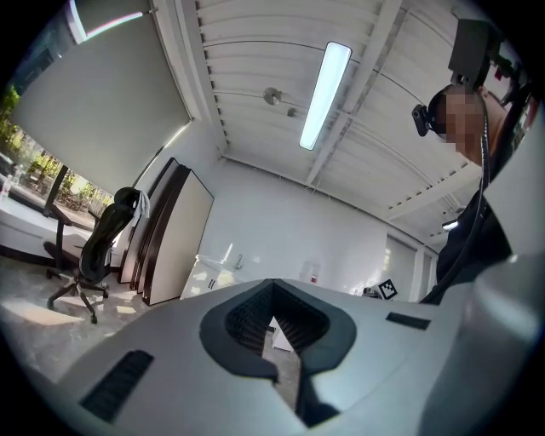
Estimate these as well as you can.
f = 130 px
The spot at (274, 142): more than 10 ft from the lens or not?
no
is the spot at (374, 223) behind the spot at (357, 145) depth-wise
yes
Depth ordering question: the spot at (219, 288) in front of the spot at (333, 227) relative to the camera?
yes
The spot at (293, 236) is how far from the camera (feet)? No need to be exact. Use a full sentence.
As far as I can tell, the spot at (293, 236) is 8 ft from the camera.
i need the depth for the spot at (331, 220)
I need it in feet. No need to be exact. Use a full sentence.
The z-distance from the camera to the spot at (331, 220) is 8 ft.
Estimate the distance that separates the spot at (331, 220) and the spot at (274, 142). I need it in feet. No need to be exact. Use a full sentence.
The direct distance between the spot at (331, 220) and the spot at (274, 142) works out to 6 ft.
